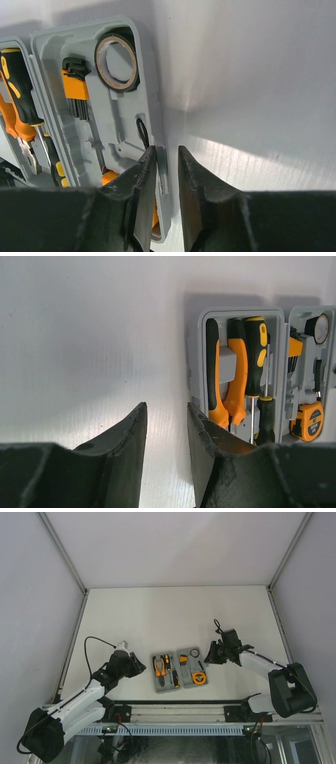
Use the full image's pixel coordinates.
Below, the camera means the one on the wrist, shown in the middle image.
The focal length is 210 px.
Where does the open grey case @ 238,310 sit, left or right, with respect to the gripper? right
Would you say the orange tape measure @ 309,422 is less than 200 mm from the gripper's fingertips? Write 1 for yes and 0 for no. 0
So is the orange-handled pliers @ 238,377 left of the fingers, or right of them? right
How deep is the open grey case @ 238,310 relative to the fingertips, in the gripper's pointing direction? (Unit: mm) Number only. 89
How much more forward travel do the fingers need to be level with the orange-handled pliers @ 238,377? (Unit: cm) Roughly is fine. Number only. 5
